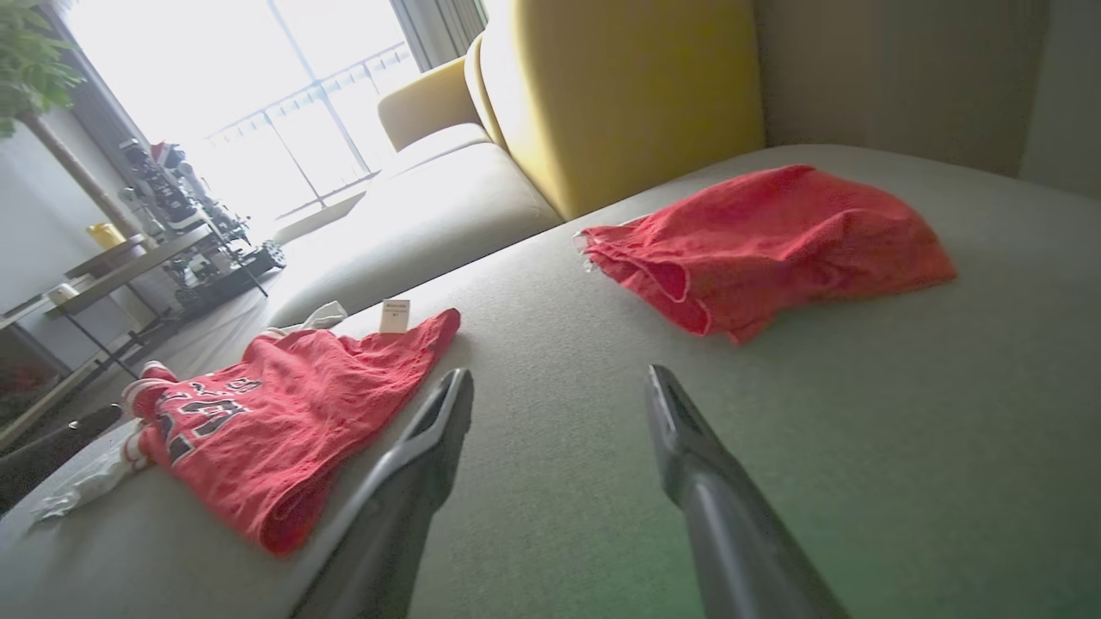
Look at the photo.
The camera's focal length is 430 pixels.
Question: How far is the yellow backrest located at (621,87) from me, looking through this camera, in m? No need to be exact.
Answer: 0.54 m.

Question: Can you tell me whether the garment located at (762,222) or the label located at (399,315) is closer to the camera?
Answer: The garment.

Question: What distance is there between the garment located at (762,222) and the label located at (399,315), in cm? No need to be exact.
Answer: 29 cm.

